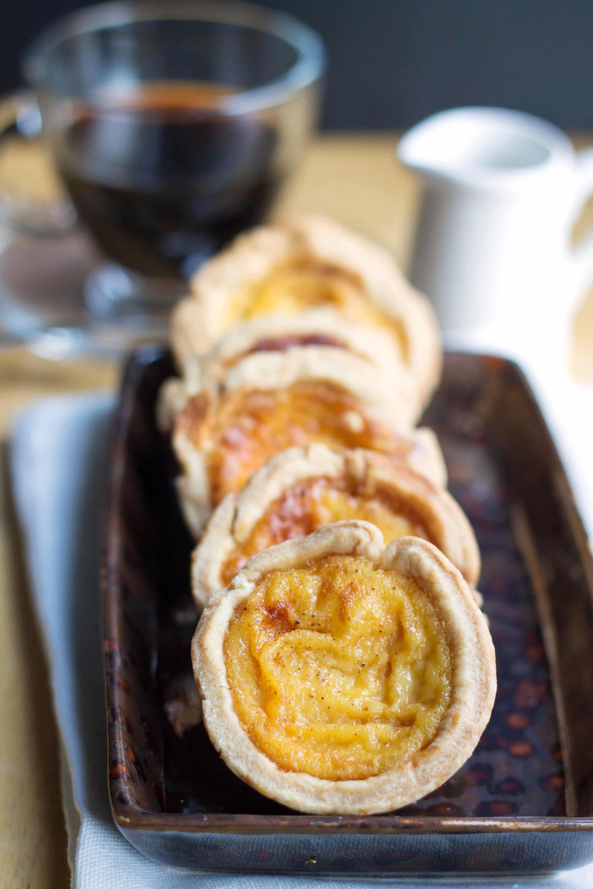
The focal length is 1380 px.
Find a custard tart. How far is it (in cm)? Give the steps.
Pixel: (346, 670)
Endpoints: (199, 684), (492, 657)
Apparent size = sqrt((492 - 199)^2 + (684 - 657)^2) = 294 px
True size: about 7.1 cm
Distance from the camera = focal length * true size / apparent size = 1380 * 7.1 / 294 = 33.3 cm
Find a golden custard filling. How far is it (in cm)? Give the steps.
Pixel: (338, 668)
Endpoints: (231, 620), (445, 713)
Apparent size = sqrt((445 - 231)^2 + (713 - 620)^2) = 233 px
True size: about 5.6 cm
Distance from the camera = focal length * true size / apparent size = 1380 * 5.6 / 233 = 33.2 cm
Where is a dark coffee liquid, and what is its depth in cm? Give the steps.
Pixel: (169, 175)
Endpoints: (67, 186), (270, 164)
Apparent size = sqrt((270 - 67)^2 + (186 - 164)^2) = 204 px
True size: about 8.2 cm
Distance from the camera = focal length * true size / apparent size = 1380 * 8.2 / 204 = 55.5 cm
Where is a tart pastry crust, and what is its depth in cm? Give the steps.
Pixel: (461, 681)
Endpoints: (205, 718), (488, 636)
Apparent size = sqrt((488 - 205)^2 + (718 - 636)^2) = 295 px
True size: about 6.9 cm
Distance from the camera = focal length * true size / apparent size = 1380 * 6.9 / 295 = 32.3 cm
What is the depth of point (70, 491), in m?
0.462
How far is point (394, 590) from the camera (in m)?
0.336
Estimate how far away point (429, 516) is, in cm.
36.6
